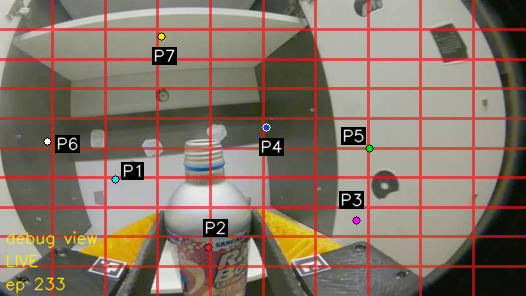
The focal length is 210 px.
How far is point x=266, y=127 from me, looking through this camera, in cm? About 51.9 cm.
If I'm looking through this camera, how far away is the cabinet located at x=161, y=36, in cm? About 24.8 cm.
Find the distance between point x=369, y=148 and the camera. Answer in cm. About 24.3 cm.
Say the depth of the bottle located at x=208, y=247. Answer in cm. About 10.5 cm.
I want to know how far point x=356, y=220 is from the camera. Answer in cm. About 27.3 cm.
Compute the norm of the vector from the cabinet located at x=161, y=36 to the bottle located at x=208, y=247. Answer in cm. About 33.0 cm.
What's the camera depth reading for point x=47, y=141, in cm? About 21.2 cm.
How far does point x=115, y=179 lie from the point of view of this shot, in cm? About 38.0 cm.
